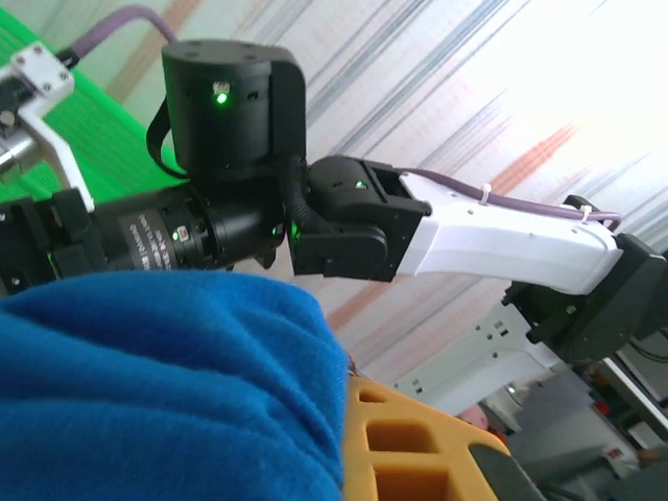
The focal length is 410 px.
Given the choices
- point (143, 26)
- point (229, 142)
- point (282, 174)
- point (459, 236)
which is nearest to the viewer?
point (229, 142)

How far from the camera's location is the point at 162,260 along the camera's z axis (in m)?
0.21

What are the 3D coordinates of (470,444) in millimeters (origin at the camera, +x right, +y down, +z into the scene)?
(22, 30, 62)

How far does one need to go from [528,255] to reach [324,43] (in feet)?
1.45

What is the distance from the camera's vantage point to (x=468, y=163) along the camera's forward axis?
65.4 centimetres

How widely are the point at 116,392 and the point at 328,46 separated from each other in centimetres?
61.7

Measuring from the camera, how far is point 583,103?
2.026 ft

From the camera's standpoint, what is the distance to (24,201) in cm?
16.1

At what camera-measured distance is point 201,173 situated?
8.37 inches

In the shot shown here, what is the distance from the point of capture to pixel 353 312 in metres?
0.77

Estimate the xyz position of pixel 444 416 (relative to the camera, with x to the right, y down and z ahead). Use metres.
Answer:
(0.020, 0.030, 0.071)

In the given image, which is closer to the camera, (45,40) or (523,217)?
(523,217)

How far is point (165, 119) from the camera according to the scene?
0.22m

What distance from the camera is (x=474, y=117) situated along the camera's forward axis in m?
0.62

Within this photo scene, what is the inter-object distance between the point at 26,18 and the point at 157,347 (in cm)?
72.8

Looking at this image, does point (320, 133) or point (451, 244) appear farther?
point (320, 133)

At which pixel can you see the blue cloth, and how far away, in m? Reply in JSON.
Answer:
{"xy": [157, 397], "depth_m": 0.050}

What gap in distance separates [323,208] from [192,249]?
0.08 meters
